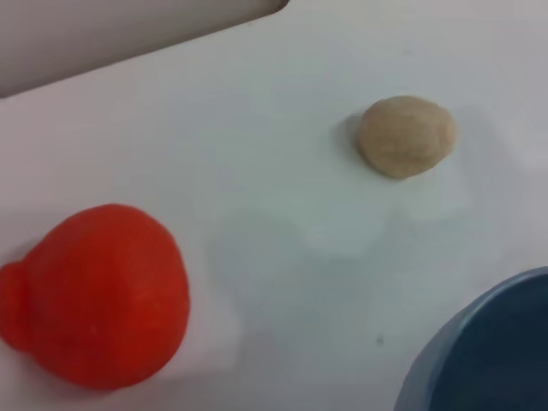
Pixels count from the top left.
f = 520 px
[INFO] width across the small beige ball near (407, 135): 6.4 centimetres
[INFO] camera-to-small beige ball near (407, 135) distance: 34.4 centimetres
